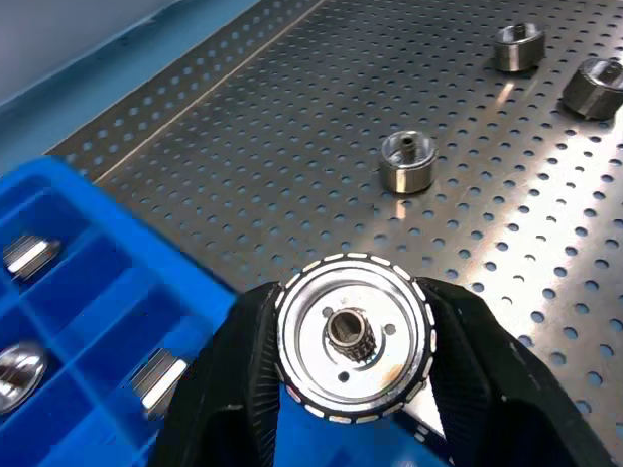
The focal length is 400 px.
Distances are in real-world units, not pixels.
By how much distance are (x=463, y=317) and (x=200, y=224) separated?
0.236 meters

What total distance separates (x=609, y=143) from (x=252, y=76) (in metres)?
0.302

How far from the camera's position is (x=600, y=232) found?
0.741ft

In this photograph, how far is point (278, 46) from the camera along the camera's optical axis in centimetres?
41.6

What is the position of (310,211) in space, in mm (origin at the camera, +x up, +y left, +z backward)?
(15, 0, -275)

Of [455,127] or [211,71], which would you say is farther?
[211,71]

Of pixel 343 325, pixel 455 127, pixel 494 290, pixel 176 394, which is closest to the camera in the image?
pixel 176 394

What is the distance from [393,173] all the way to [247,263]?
0.112 meters

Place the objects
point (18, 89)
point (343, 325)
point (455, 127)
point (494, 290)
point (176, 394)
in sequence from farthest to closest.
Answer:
point (18, 89)
point (455, 127)
point (494, 290)
point (343, 325)
point (176, 394)

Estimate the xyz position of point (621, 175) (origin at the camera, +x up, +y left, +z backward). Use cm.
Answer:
(3.6, -19.3, -24.5)

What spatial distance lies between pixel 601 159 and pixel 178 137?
0.327 metres

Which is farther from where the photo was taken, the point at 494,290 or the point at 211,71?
the point at 211,71

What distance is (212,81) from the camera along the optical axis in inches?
15.94

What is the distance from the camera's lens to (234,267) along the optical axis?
25.5 centimetres

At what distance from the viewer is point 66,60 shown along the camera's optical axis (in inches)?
16.24

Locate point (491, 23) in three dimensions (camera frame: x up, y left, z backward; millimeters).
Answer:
(198, -169, -371)

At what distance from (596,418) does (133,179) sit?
344mm

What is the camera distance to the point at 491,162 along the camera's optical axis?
10.60 inches

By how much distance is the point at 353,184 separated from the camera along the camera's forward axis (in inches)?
11.15

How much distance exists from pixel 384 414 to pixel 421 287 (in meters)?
0.031

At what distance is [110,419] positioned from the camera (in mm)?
160

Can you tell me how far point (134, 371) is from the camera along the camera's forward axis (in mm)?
200

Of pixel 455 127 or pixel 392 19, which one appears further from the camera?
pixel 392 19
